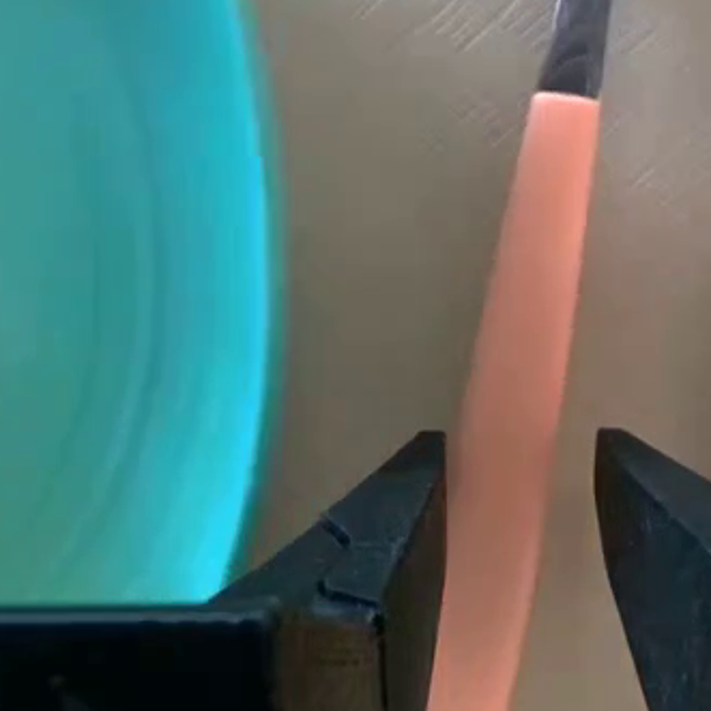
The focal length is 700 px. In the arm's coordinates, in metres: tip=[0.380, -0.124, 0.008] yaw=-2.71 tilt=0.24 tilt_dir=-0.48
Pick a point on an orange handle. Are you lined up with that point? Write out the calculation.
Orange handle: at (518, 318)
Going straight down, the gripper lands at: (528, 448)
Error right in the image ≈ -0.002 m
Error up in the image ≈ 0.021 m
Image right, in the arm's axes = (cos(yaw), sin(yaw)) = (cos(-2.71), sin(-2.71)) = (-0.908, -0.418)
Image up, in the arm's axes = (-sin(yaw), cos(yaw)) = (0.418, -0.908)
Move = error right × image right + error up × image up = -0.002 × (-0.908, -0.418) + 0.021 × (0.418, -0.908) = (0.011, -0.018) m
Target = tip + move = (0.380, -0.124) + (0.011, -0.018) = (0.391, -0.142) m
Distance to move = √(0.011² + (-0.018)²) = 0.021 m
Lined up (within 0.02 m)? 0.021 ≥ 0.02, so no
